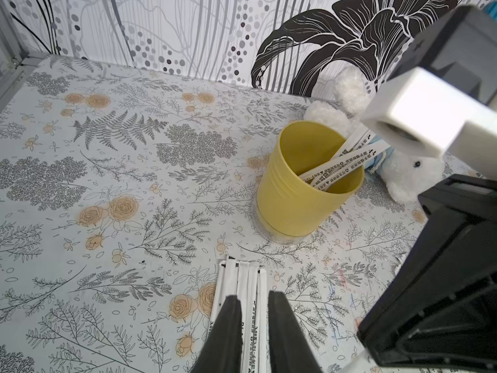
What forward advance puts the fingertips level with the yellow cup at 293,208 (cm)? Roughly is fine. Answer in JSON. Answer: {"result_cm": 17}
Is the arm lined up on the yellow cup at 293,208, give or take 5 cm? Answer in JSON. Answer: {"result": false}
